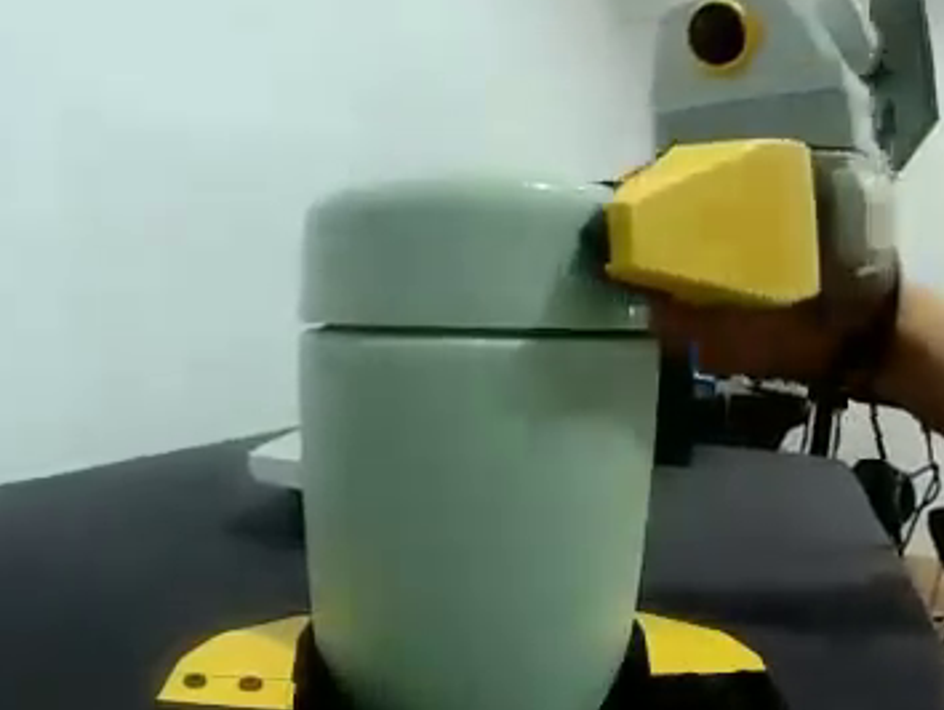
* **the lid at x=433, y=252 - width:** 2.0 centimeters
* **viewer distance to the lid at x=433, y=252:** 7.2 centimeters
